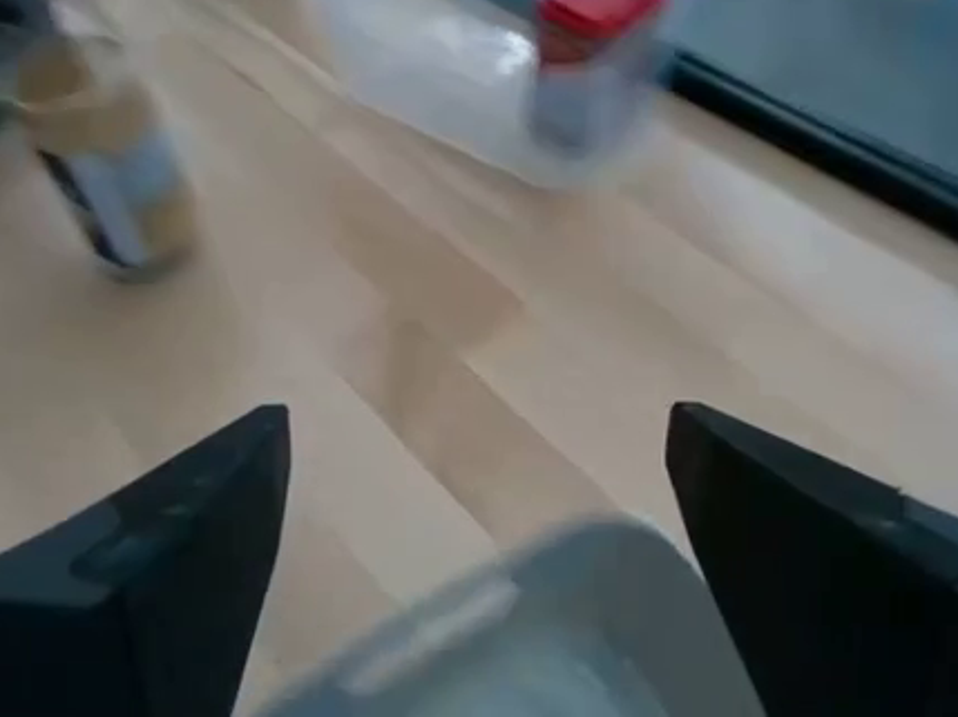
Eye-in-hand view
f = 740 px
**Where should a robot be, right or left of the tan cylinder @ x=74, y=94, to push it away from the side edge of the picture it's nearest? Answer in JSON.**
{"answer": "left"}

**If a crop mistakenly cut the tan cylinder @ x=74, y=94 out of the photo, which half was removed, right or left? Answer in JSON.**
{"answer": "left"}

